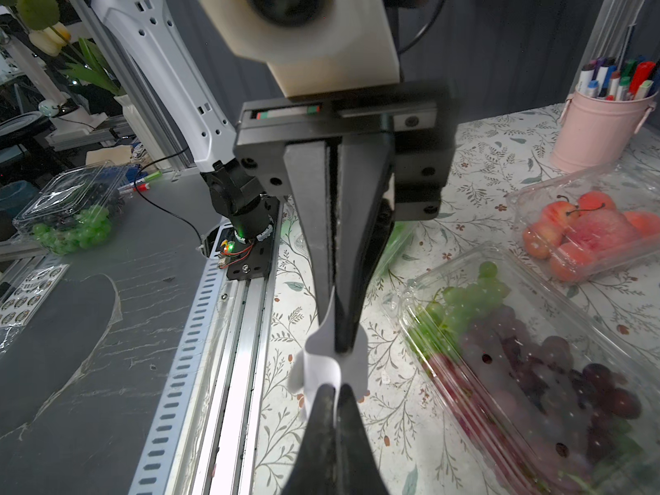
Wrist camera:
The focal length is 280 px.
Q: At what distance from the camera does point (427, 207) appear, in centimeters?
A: 15 centimeters
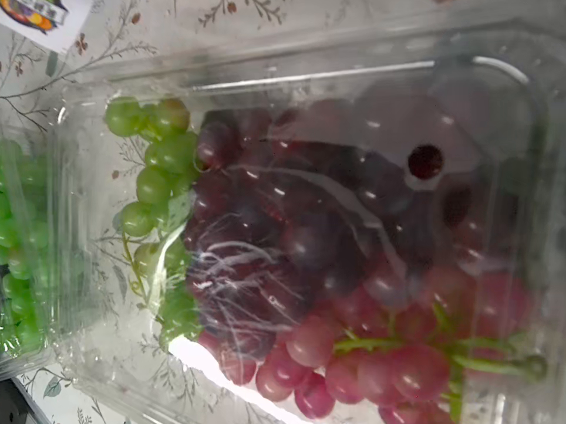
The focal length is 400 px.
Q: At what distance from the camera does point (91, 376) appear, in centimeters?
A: 29 centimeters
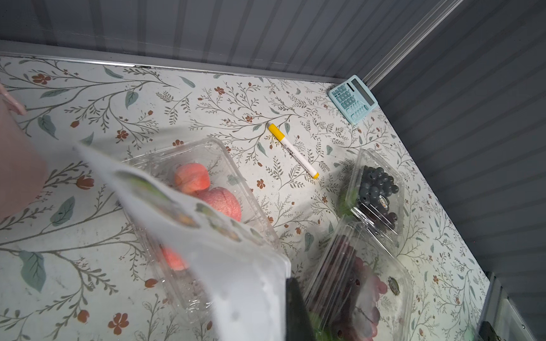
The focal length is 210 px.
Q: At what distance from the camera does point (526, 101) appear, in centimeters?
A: 52 centimeters
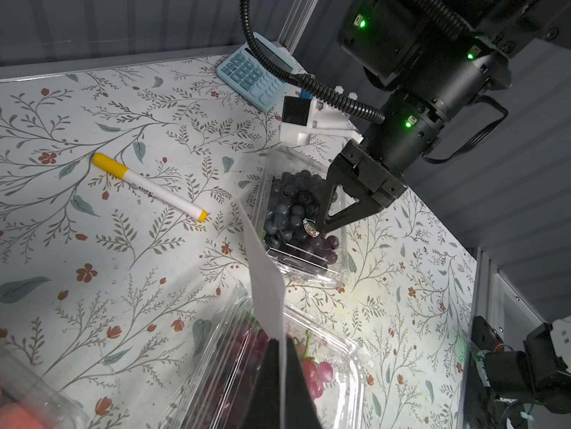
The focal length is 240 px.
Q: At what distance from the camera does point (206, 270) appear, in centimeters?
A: 29 centimeters
